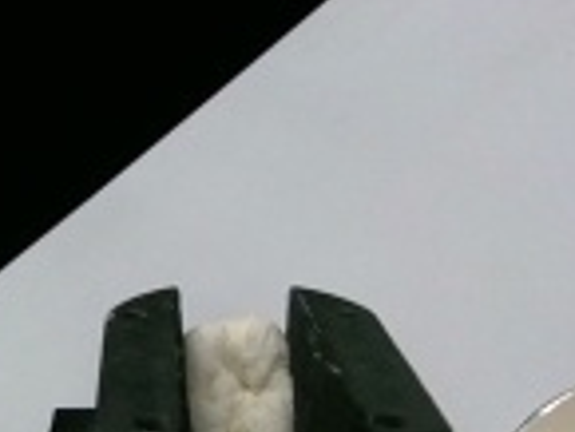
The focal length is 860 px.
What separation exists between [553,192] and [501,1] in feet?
0.513

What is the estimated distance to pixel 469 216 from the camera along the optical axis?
321 millimetres

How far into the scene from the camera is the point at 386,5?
50.1cm

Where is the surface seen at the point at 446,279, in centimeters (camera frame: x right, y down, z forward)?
(5.2, 2.2, 30.0)

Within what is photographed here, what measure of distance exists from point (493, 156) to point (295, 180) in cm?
9.2

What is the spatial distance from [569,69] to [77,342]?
232mm

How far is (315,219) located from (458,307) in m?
0.095

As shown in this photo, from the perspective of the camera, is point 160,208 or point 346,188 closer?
point 346,188

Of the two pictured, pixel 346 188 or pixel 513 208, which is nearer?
pixel 513 208

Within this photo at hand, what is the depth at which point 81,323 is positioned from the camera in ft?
1.273

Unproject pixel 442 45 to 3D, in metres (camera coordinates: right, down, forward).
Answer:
(0.071, -0.079, 0.434)

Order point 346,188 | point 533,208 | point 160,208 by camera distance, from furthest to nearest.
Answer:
point 160,208, point 346,188, point 533,208

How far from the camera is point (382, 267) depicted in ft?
1.052

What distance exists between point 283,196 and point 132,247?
0.273 ft

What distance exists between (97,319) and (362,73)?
0.595 ft

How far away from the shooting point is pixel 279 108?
46.4 centimetres

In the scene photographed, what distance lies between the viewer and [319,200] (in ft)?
1.232

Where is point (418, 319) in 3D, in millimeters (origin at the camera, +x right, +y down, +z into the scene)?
(42, 35, 292)

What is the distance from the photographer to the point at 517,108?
1.183 feet

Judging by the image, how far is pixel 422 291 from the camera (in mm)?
301

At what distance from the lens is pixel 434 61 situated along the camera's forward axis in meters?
0.423

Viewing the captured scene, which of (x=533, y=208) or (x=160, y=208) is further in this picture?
(x=160, y=208)

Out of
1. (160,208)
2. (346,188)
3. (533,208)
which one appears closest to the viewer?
(533,208)
